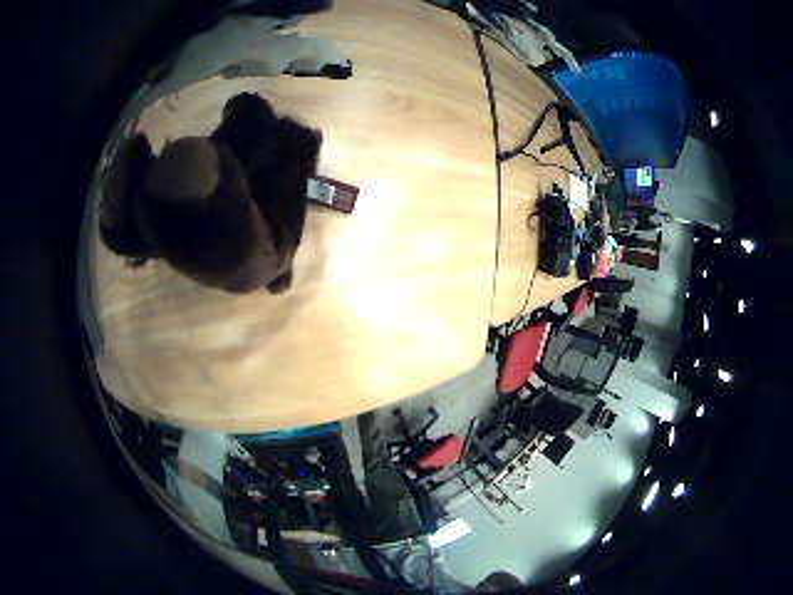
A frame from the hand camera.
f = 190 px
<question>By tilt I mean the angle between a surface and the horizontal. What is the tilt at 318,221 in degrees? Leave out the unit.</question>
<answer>0</answer>
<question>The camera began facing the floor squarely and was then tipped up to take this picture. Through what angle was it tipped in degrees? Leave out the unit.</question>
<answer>30</answer>
